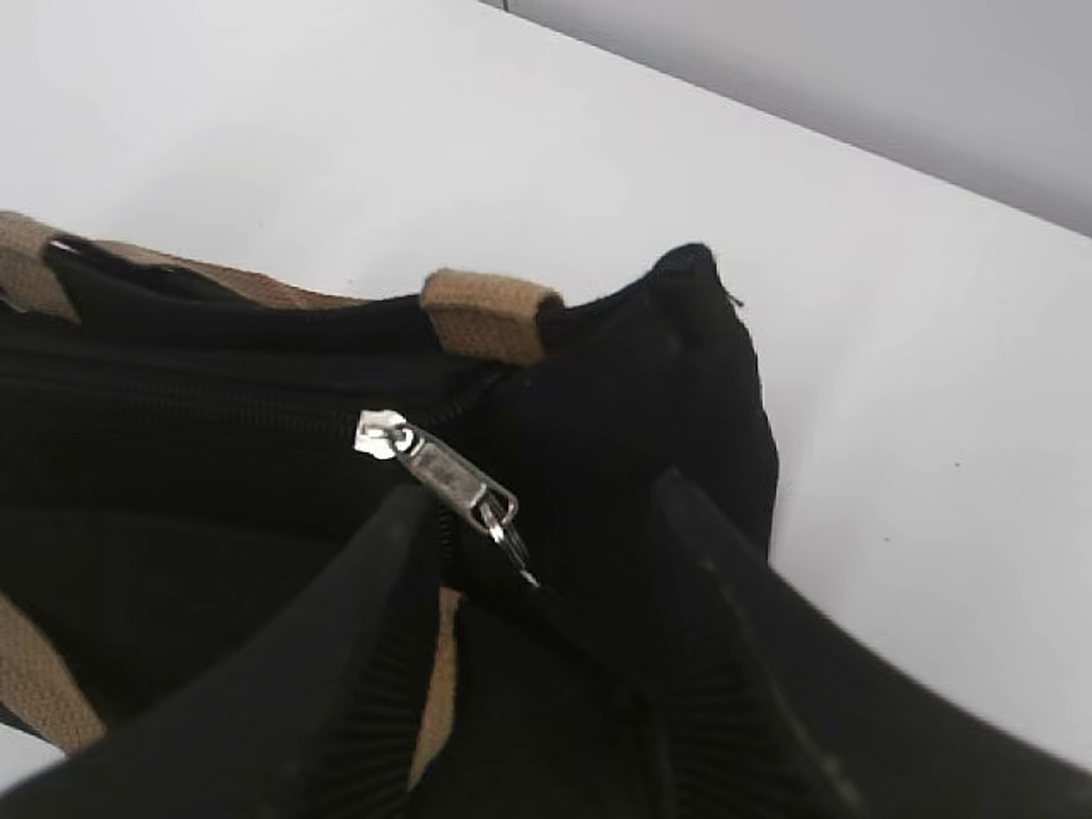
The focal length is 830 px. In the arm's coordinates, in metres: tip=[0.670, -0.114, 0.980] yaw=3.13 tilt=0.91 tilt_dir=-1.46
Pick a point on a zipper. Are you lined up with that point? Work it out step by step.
Zipper: pixel (258, 412)
Where the gripper would land if lowered vertically: (619, 700)
Gap right in the picture ≈ -0.053 m
Gap up in the picture ≈ 0.032 m
Picture right, in the arm's axes = (cos(yaw), sin(yaw)) = (cos(3.13), sin(3.13)) = (-1.000, 0.012)
Picture up, in the arm's axes = (-sin(yaw), cos(yaw)) = (-0.012, -1.000)
Move = gap right * picture right + gap up * picture up = -0.053 * (-1.000, 0.012) + 0.032 * (-0.012, -1.000) = (0.053, -0.033) m
Target = tip + move = (0.670, -0.114) + (0.053, -0.033) = (0.723, -0.147) m
Length of the move = sqrt(0.053^2 + (-0.033)^2) = 0.062 m
Lined up (within 0.02 m)? 0.062 >= 0.02, so no
